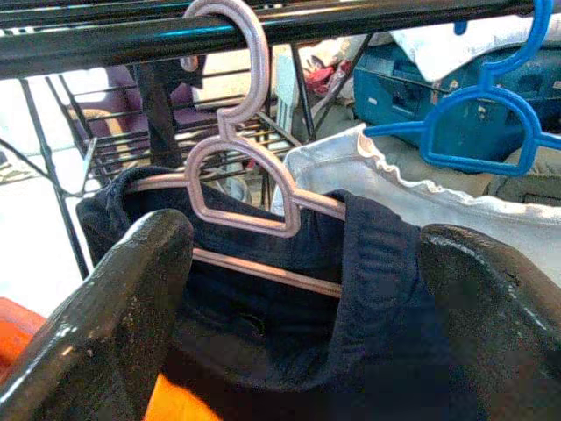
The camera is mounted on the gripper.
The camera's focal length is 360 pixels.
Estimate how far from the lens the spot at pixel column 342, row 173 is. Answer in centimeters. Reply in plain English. The spot at pixel column 342, row 173 has a depth from the camera of 32.8 cm.
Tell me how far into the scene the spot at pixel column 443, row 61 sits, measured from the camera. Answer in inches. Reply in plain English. The camera is separated from the spot at pixel column 443, row 61 by 31.4 in.
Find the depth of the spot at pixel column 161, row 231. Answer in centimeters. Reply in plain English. Looking through the camera, the spot at pixel column 161, row 231 is about 8.5 cm away.
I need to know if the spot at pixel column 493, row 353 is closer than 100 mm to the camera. Yes.
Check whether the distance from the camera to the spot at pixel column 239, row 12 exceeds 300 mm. No.
